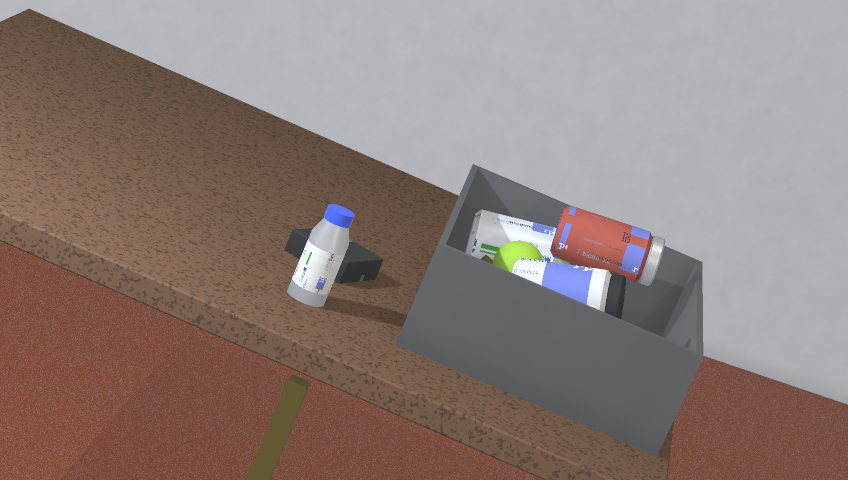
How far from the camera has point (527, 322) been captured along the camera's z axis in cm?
250.0

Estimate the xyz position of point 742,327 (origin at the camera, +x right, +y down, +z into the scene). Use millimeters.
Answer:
(871, 239, 6541)

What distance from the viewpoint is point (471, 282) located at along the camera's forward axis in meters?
2.496

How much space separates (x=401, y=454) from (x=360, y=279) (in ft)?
7.578

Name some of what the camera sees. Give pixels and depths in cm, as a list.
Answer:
- bottle (322,257): 251.3 cm

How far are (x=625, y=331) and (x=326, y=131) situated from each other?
372.6 cm

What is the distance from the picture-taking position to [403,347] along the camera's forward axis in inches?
99.26

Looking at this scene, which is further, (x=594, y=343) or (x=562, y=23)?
(x=562, y=23)

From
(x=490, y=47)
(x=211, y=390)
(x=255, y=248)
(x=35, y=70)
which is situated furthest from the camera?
(x=490, y=47)

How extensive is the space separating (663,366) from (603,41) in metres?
3.767

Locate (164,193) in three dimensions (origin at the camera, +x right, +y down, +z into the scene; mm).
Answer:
(-292, -52, 2694)

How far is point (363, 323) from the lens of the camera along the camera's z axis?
2.544 metres

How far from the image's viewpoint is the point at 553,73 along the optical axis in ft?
20.370

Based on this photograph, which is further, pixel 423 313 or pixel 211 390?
pixel 211 390

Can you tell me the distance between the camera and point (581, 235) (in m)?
2.732

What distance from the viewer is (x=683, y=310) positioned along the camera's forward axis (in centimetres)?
278.0

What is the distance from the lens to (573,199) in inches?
249.49

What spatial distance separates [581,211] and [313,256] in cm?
38.2
